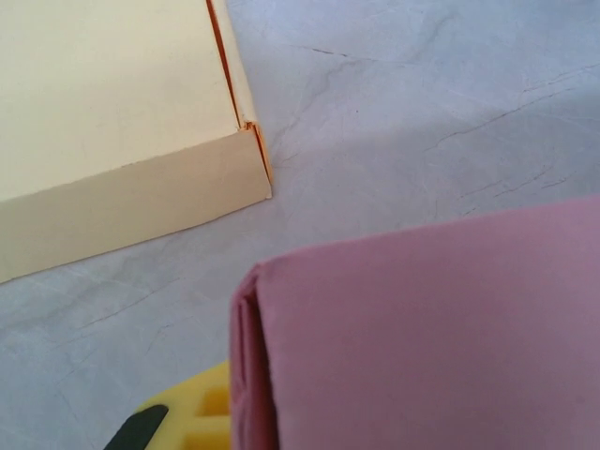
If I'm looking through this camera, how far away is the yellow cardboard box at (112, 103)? approximately 12.6 cm
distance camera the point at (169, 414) approximately 6.0 cm
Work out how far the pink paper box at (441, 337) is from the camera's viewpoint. approximately 5.1 cm
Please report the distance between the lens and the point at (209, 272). approximately 14.4 cm
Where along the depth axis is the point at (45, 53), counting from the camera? approximately 13.8 cm
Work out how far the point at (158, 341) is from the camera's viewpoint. approximately 13.6 cm
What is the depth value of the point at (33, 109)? approximately 12.8 cm
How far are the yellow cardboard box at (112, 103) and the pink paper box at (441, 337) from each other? approximately 12.6 cm
